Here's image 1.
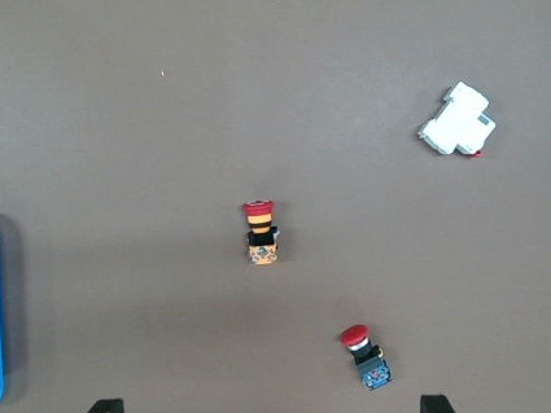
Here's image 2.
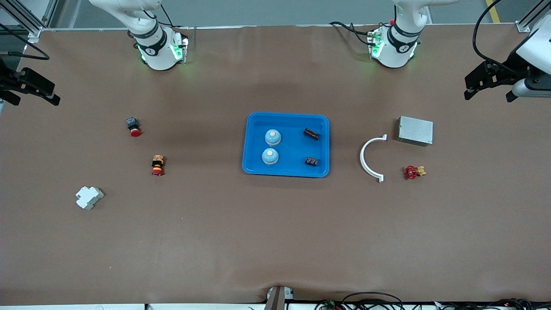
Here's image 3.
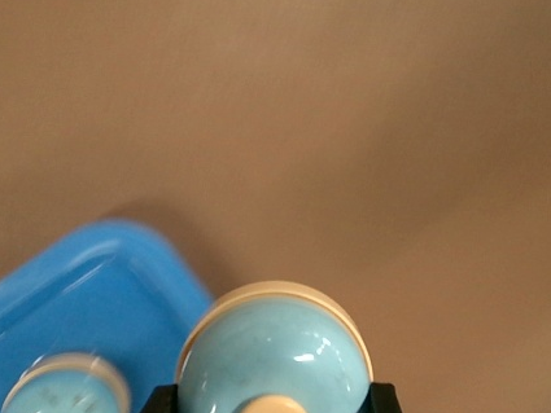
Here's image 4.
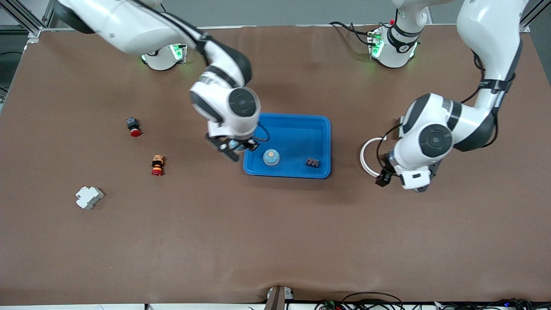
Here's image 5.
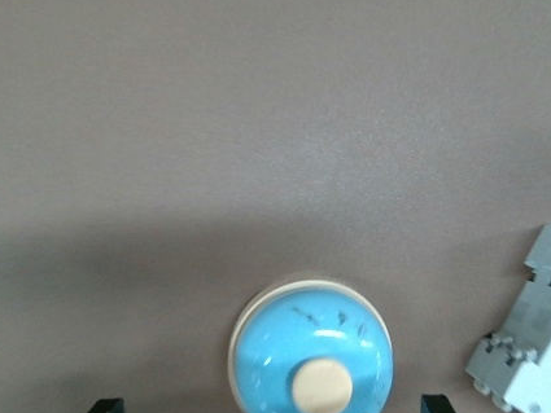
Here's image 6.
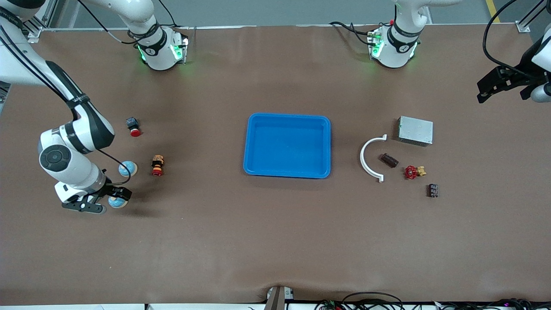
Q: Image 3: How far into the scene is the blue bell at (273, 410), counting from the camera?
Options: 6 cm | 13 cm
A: 13 cm
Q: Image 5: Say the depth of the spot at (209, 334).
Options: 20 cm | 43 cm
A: 20 cm
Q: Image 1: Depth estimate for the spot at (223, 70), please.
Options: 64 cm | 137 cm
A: 64 cm
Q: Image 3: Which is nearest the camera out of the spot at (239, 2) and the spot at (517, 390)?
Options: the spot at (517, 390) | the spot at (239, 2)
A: the spot at (239, 2)
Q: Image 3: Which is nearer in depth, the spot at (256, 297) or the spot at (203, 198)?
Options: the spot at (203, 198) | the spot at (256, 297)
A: the spot at (256, 297)
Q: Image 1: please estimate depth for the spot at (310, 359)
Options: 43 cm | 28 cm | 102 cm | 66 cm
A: 66 cm
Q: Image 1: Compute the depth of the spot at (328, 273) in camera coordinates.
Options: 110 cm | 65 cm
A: 65 cm
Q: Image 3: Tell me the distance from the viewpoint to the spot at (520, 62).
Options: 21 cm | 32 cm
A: 32 cm
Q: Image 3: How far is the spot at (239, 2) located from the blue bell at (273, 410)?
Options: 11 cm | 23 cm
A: 23 cm
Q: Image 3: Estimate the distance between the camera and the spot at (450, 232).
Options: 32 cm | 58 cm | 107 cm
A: 32 cm
